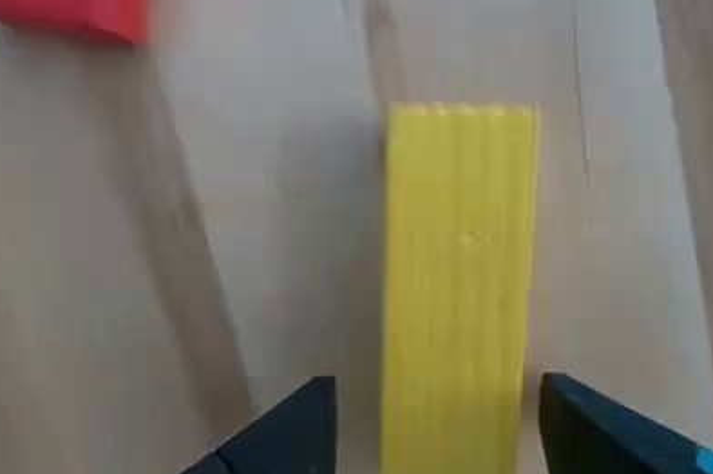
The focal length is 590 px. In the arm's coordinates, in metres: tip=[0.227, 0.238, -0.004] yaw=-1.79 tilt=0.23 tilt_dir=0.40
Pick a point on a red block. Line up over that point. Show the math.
Red block: at (46, 6)
Going straight down, the gripper lands at: (445, 398)
Error right in the picture ≈ -0.065 m
Error up in the picture ≈ 0.067 m
Picture right, in the arm's axes = (cos(yaw), sin(yaw)) = (cos(-1.79), sin(-1.79)) = (-0.217, -0.976)
Picture up, in the arm's axes = (-sin(yaw), cos(yaw)) = (0.976, -0.217)
Move = error right × picture right + error up × picture up = -0.065 × (-0.217, -0.976) + 0.067 × (0.976, -0.217) = (0.079, 0.049) m
New position = tip + move = (0.227, 0.238) + (0.079, 0.049) = (0.306, 0.287) m
Length of the move = √(0.079² + 0.049²) = 0.093 m
Lined up before the move (within 0.02 m)? 0.093 ≥ 0.02, so no
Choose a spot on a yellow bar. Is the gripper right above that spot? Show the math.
Yellow bar: at (460, 297)
Going straight down, the gripper lands at: (445, 398)
Error right in the picture ≈ 0.002 m
Error up in the picture ≈ 0.021 m
Picture right, in the arm's axes = (cos(yaw), sin(yaw)) = (cos(-1.79), sin(-1.79)) = (-0.217, -0.976)
Picture up, in the arm's axes = (-sin(yaw), cos(yaw)) = (0.976, -0.217)
Move = error right × picture right + error up × picture up = 0.002 × (-0.217, -0.976) + 0.021 × (0.976, -0.217) = (0.020, -0.007) m
New position = tip + move = (0.227, 0.238) + (0.020, -0.007) = (0.247, 0.231) m
Length of the move = √(0.020² + (-0.007)²) = 0.021 m
Lined up (within 0.02 m)? 0.021 ≥ 0.02, so no
